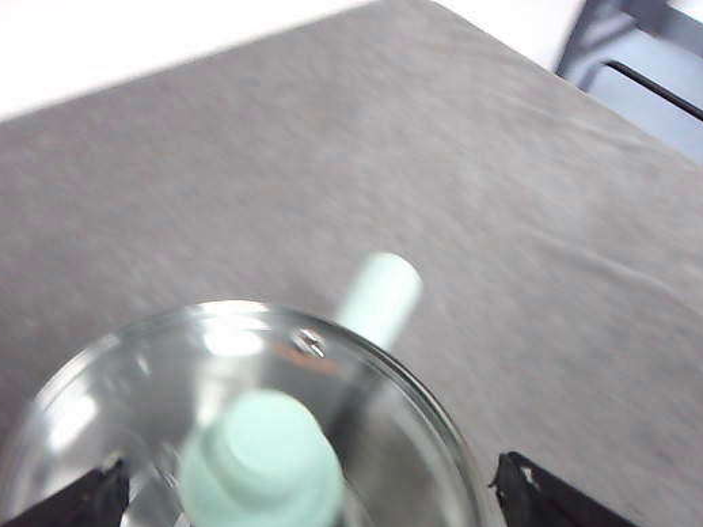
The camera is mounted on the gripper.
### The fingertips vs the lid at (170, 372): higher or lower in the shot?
lower

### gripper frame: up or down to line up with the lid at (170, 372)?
down

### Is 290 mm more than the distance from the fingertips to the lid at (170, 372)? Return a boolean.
true

